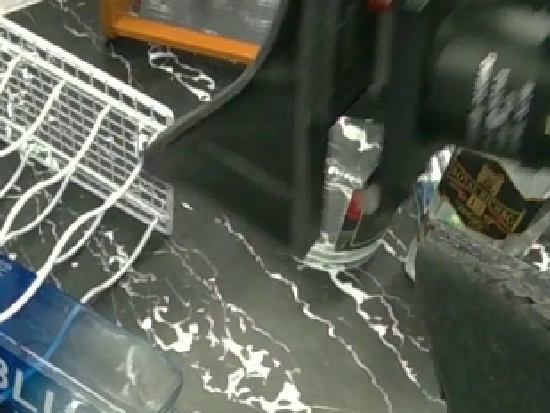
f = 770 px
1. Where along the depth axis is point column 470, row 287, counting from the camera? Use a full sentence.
In this image, the depth of point column 470, row 287 is roughly 4.9 in.
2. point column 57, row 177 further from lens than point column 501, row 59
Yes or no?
Yes
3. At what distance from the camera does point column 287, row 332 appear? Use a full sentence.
Point column 287, row 332 sits 22.6 in from the camera.
